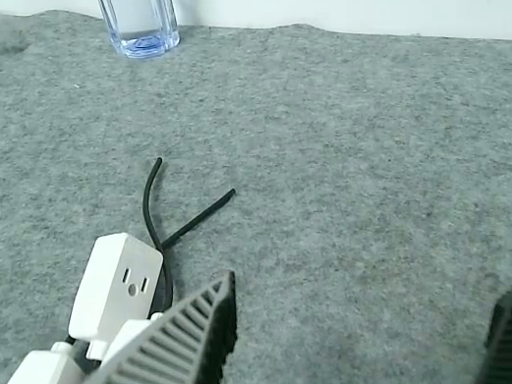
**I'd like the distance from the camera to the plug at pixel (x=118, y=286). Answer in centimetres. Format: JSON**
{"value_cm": 20.2}

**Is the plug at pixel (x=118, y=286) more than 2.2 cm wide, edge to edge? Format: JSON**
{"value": true}

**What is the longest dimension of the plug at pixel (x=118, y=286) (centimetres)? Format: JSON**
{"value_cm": 5.6}

